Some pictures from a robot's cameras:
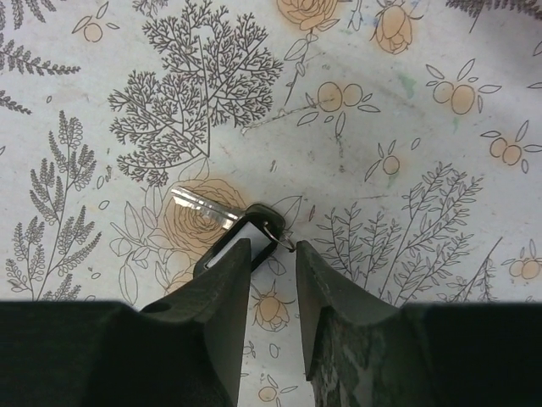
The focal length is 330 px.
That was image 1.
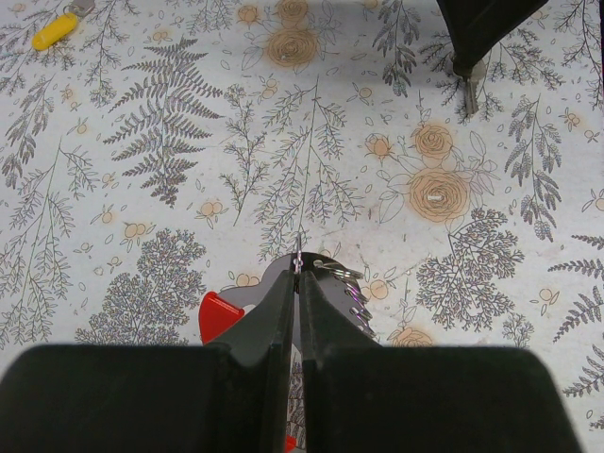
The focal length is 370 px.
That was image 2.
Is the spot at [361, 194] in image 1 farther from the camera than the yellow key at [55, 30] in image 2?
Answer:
No
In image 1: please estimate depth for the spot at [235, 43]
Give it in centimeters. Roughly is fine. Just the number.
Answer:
14
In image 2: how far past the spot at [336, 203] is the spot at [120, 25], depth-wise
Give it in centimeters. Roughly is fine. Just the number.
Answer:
7
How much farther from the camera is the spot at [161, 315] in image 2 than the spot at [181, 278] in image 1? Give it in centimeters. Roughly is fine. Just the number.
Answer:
9
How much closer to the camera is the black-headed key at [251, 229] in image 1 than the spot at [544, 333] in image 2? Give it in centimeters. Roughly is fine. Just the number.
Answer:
7
